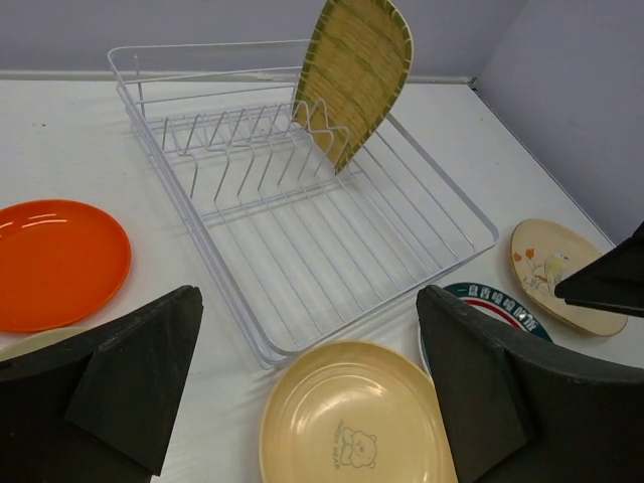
depth of the spot at (159,211)
Reply in plain English.
It's about 46.7 cm away.
The spot at (272,69) closer than the spot at (348,352)? Yes or no?
no
Tell me how far into the scene the spot at (220,399) sits, measured from the camera. Reply in plain English.
It's about 36.6 cm away.
